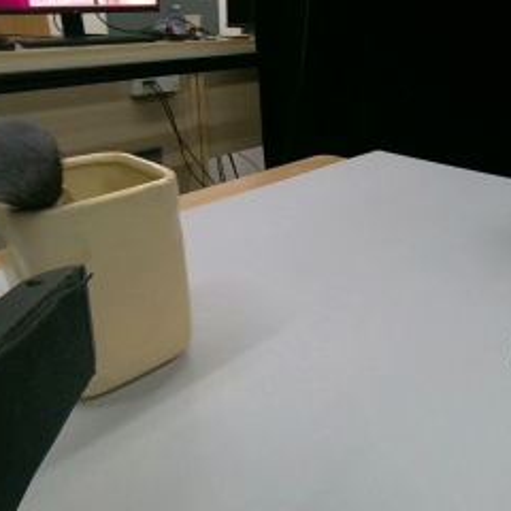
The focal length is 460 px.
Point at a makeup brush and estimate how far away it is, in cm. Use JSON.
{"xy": [9, 156], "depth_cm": 16.6}
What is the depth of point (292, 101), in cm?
151.4
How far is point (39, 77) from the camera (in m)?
1.009
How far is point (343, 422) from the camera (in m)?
0.225
